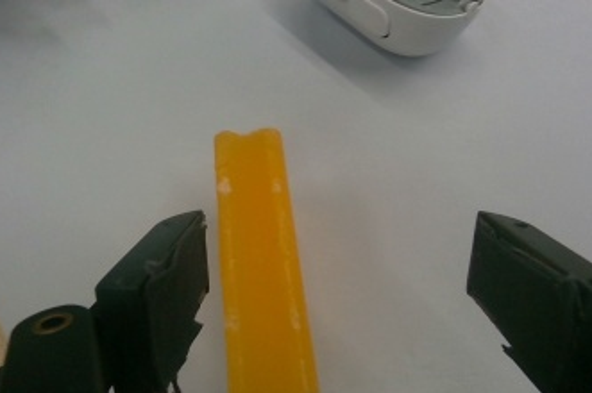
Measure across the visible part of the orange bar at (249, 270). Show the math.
Physical size ≈ 2.9 cm
Edge pixels: (220, 273), (300, 265)
Size in the image = sqrt((300 - 220)^2 + (273 - 265)^2) = 80 px
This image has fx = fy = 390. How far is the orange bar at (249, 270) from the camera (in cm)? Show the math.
Distance from the camera = focal length * physical size / size in the image = 390 * 2.9 / 80 = 14.1 cm
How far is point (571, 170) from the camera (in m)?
0.234
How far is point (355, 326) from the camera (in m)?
0.195
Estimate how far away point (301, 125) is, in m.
0.246
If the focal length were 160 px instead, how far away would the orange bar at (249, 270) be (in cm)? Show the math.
Distance from the camera = focal length * physical size / size in the image = 160 * 2.9 / 80 = 5.8 cm
